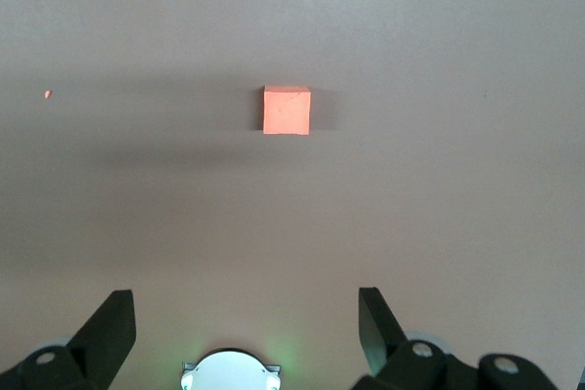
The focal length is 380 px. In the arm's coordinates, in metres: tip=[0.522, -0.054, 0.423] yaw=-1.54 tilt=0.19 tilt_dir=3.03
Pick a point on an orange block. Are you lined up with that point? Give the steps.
Orange block: at (286, 109)
Going straight down, the gripper lands at: (268, 116)
Error right in the image: about 0.024 m
Error up in the image: about 0.009 m
Image right, in the arm's axes = (cos(yaw), sin(yaw)) = (cos(-1.54), sin(-1.54)) = (0.031, -1.000)
Image up, in the arm's axes = (-sin(yaw), cos(yaw)) = (1.000, 0.031)
Move = error right * image right + error up * image up = 0.024 * (0.031, -1.000) + 0.009 * (1.000, 0.031) = (0.010, -0.024) m
New position = tip + move = (0.522, -0.054) + (0.010, -0.024) = (0.532, -0.078) m
Distance to move = sqrt(0.010^2 + (-0.024)^2) = 0.026 m
Lined up (within 0.02 m)? 0.026 >= 0.02, so no
